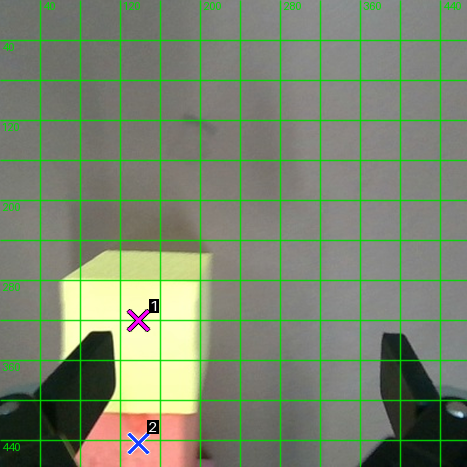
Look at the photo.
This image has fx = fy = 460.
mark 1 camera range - 19 centimetres
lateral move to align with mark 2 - left 5 centimetres
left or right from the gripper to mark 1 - left
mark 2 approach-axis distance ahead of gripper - 3 centimetres
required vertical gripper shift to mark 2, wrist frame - down 5 centimetres
